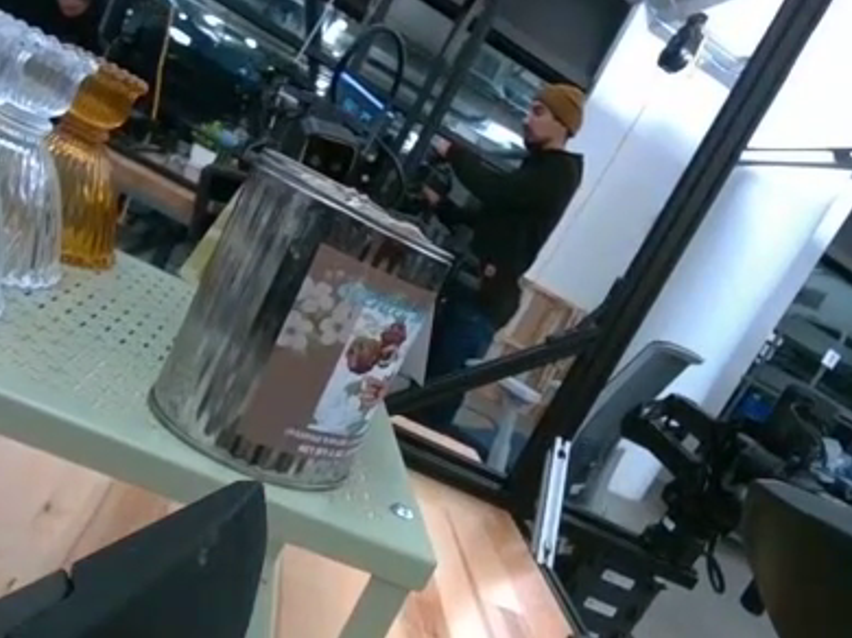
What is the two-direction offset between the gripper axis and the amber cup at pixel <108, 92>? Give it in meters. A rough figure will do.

0.17 meters to the left; 0.08 meters up.

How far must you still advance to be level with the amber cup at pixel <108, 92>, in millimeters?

271 millimeters.

